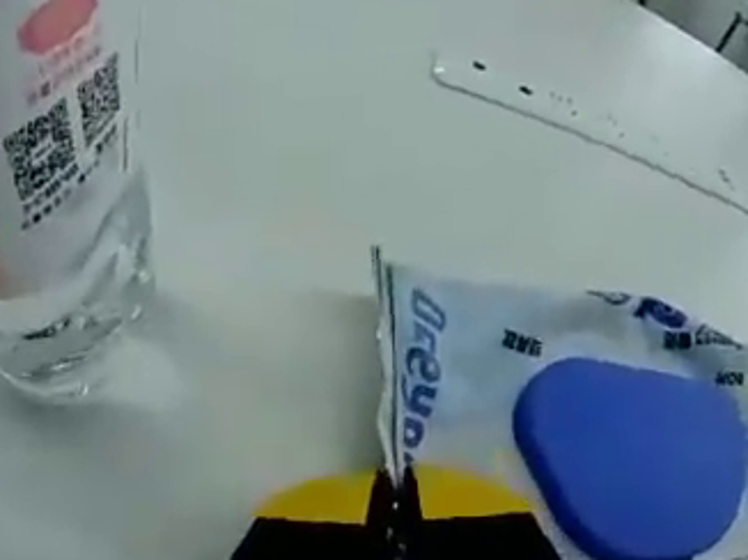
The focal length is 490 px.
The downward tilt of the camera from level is 51°.
